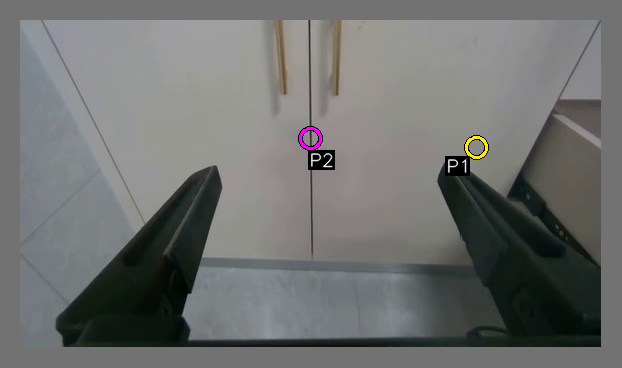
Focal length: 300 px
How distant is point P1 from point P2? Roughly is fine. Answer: About 302 mm apart.
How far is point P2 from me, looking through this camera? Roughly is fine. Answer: Roughly 539 mm.
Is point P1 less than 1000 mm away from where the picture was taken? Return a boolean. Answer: True
